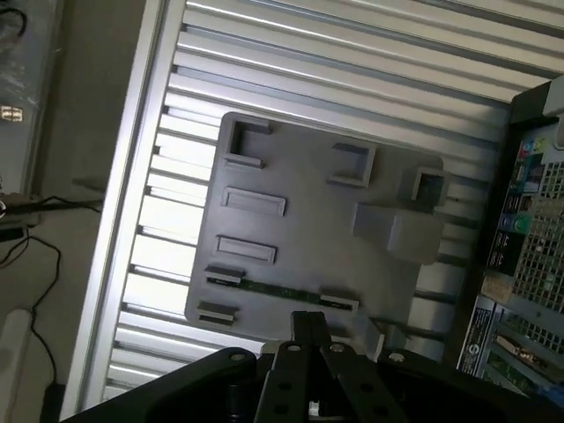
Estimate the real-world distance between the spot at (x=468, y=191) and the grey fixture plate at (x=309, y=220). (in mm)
161 mm
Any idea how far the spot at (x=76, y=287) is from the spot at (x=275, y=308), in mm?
1162 mm
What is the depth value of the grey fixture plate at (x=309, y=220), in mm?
332 mm
